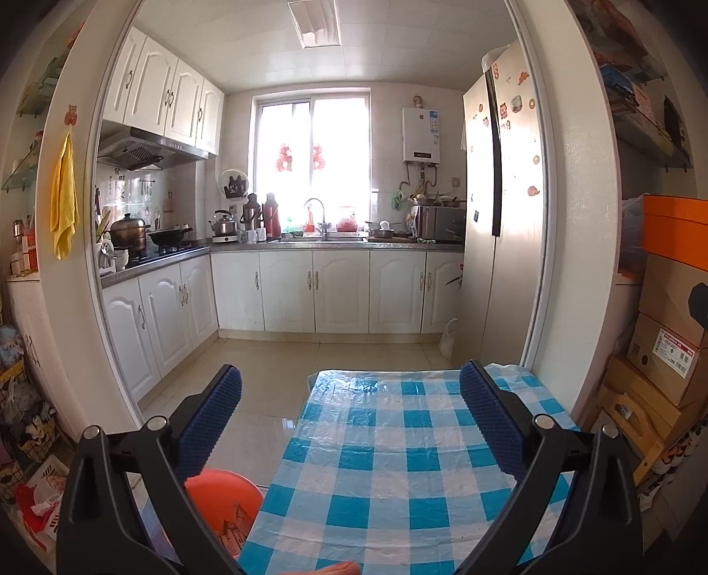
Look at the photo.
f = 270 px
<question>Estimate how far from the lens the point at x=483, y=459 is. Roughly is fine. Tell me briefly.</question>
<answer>0.35 m, roughly.</answer>
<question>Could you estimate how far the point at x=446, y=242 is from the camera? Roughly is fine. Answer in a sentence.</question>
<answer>I'd say 1.91 m.</answer>
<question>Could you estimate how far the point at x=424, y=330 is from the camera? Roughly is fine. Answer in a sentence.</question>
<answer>It's 2.01 m away.</answer>
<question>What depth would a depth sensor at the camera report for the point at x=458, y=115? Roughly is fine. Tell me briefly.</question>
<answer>Somewhere near 2.01 m.</answer>
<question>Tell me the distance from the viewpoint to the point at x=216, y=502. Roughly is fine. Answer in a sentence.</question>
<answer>I'd say 0.38 m.</answer>
